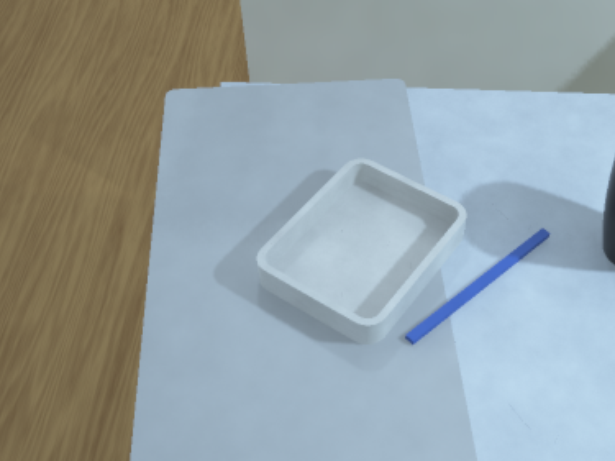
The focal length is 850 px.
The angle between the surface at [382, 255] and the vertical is 90°.
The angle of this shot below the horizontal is 49°.
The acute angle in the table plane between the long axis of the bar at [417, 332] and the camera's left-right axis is 40°.
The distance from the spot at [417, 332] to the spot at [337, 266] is 11.5cm.
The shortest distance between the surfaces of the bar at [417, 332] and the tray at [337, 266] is 1.7cm.
